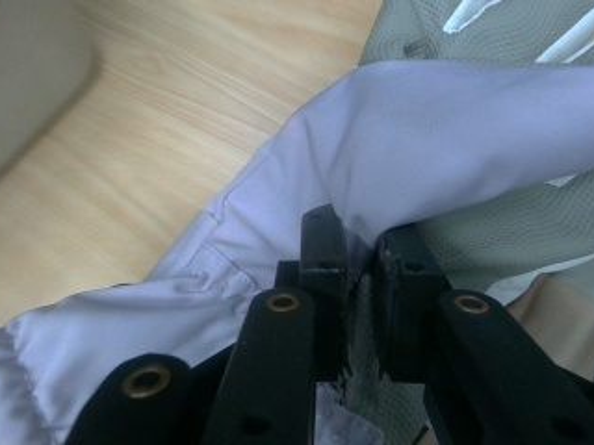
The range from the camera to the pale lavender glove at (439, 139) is 8.8 cm.
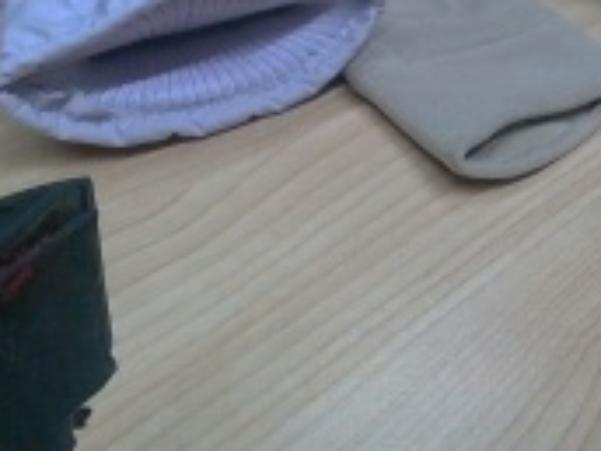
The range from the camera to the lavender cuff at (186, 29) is 23.9 cm.
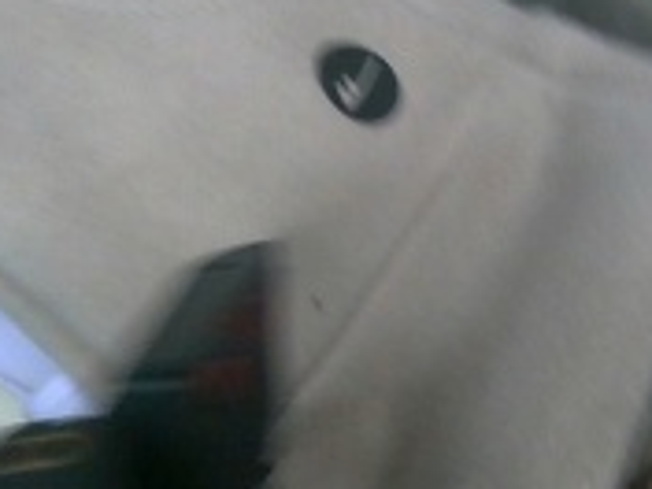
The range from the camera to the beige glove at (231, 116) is 12.7 cm.
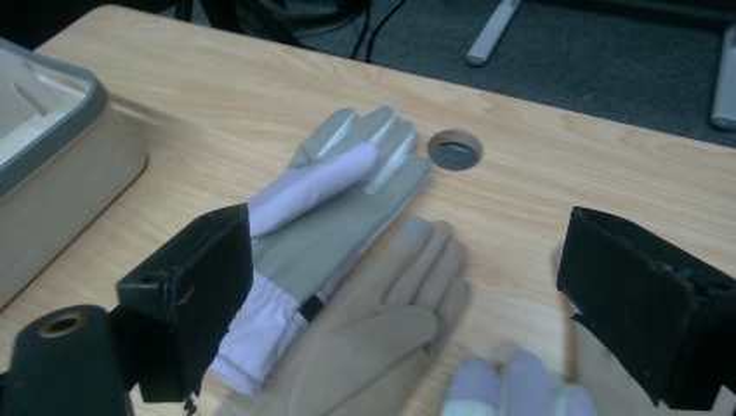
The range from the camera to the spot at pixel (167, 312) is 6.0 cm.
